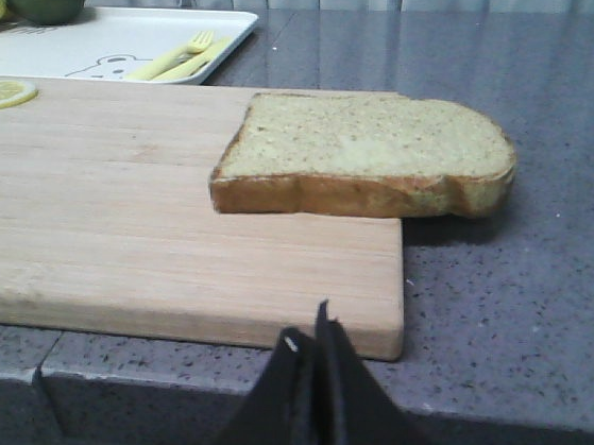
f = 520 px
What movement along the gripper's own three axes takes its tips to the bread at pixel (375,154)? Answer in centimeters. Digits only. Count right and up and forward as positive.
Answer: [+3.2, +1.2, +15.4]
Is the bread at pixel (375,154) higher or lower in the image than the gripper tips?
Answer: higher
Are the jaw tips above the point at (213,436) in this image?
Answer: yes
